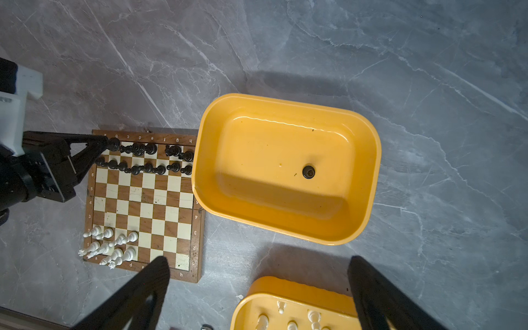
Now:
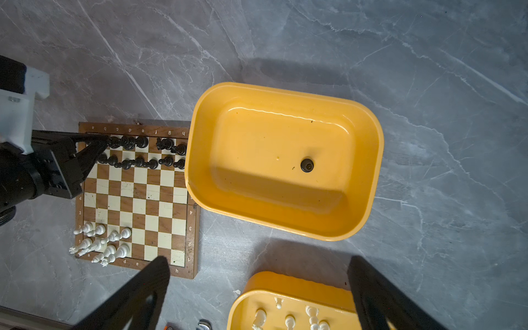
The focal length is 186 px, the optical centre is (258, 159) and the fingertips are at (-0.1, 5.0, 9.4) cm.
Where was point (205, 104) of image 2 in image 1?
[212, 113]
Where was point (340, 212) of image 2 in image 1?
[340, 217]
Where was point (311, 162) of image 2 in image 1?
[312, 169]
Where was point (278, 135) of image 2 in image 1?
[281, 142]
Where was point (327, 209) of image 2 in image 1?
[328, 215]
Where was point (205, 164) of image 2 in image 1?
[211, 170]
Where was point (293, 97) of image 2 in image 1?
[295, 107]
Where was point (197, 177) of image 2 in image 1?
[203, 182]
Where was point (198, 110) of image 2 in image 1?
[206, 119]
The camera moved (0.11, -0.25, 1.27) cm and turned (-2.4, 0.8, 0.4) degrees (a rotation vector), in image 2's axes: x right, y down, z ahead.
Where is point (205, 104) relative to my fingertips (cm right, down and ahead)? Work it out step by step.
Same point in image 1: (212, 113)
Lens distortion: small
Without the rotation = (212, 113) rotated by (2.4, -0.8, -0.4) degrees = (208, 105)
Disparity in x = 208 - 205 = 3 px, too small to triangulate
Estimated depth: about 25.9 cm
Right of the camera: about -7.3 cm
Down from the camera: about -7.3 cm
Offset = (right, down, depth) - fingertips = (-7.3, -7.3, 25.9) - (-0.1, 5.0, 9.4) = (-7.2, -12.3, 16.5) cm
Is that point where the fingertips would close? no
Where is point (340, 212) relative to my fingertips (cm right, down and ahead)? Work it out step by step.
Same point in image 1: (340, 217)
Lens distortion: small
Without the rotation = (340, 217) rotated by (2.4, -0.8, -0.4) degrees = (336, 208)
Disparity in x = 336 - 340 = -4 px, too small to triangulate
Estimated depth: about 27.2 cm
Right of the camera: about 12.0 cm
Down from the camera: about 7.2 cm
Offset = (right, down, depth) - fingertips = (12.0, 7.2, 27.2) - (-0.1, 5.0, 9.4) = (12.1, 2.2, 17.8) cm
Is that point where the fingertips would close? no
